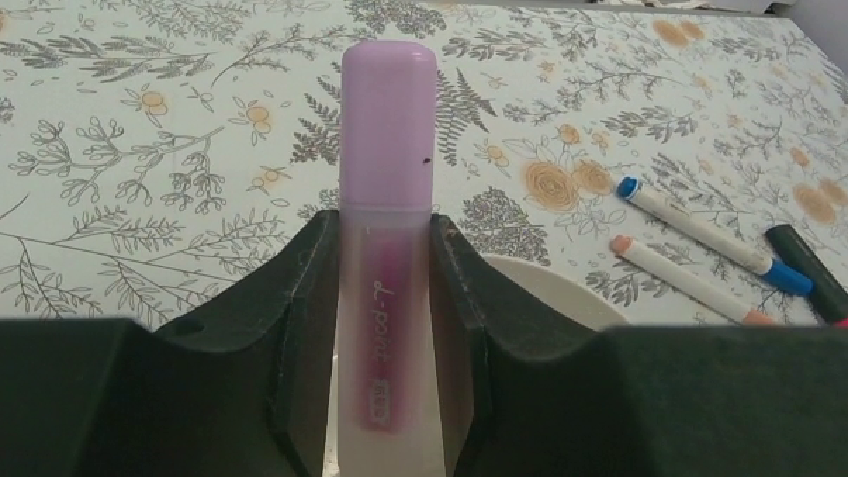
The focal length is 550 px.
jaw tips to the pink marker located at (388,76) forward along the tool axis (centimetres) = 2.4
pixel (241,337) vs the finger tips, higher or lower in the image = lower
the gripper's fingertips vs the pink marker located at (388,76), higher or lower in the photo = lower
